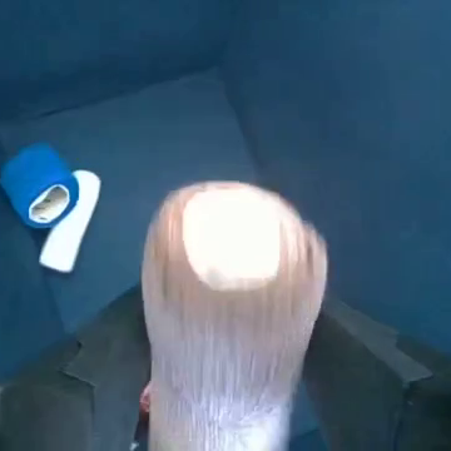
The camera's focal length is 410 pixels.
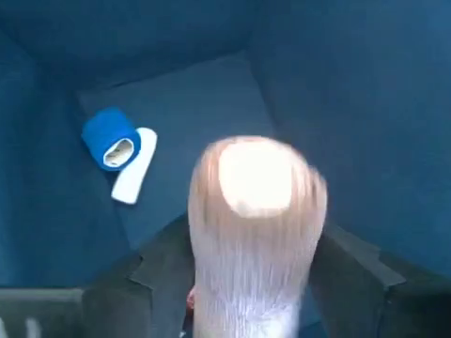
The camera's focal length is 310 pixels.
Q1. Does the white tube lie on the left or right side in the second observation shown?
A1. left

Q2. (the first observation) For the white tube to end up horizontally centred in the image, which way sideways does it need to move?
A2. right

